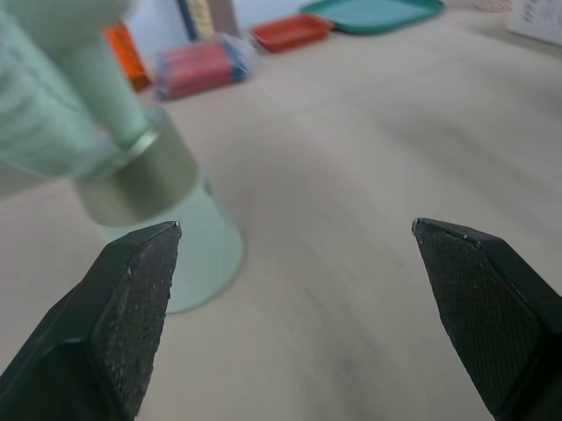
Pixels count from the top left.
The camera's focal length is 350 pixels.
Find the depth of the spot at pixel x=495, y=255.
Somewhere near 71 mm.
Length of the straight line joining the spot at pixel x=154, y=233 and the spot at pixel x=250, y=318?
Around 120 mm.
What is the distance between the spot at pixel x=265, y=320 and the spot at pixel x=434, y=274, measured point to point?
Somewhere around 115 mm.
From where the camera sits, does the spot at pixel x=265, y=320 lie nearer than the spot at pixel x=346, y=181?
yep
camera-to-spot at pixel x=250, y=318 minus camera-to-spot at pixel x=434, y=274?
97 mm more distance.
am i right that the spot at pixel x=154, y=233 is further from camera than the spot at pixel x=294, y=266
nope
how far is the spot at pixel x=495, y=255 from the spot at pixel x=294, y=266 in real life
Estimated: 149 mm.
